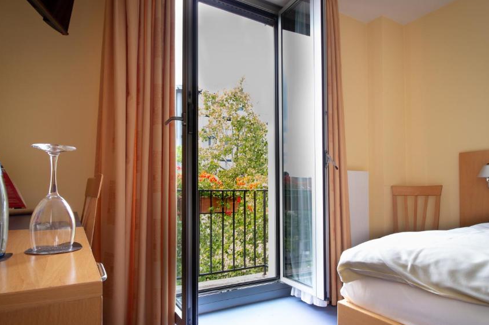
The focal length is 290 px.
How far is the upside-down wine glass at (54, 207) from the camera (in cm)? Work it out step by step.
Endpoints: (50, 143), (50, 254)
Physical size ≈ 29.3 cm
Size in pixels = 254 - 143 = 111 px
Depth = focal length · physical size / size in pixels = 290 · 29.3 / 111 = 76.5 cm
